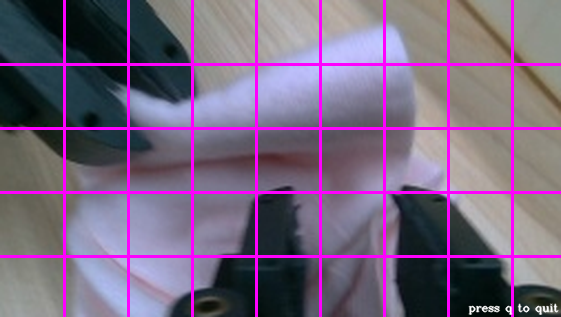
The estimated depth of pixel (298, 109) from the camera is 3.3 inches.
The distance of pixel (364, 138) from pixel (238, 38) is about 3.8 inches.
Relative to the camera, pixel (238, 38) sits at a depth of 6.8 inches.
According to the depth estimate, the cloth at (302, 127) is 3.4 inches from the camera.
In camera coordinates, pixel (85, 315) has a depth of 4.4 inches.
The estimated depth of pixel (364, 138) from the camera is 3.5 inches.
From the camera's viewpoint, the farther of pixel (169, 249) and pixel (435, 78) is pixel (435, 78).
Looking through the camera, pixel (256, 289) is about 2.4 inches away.
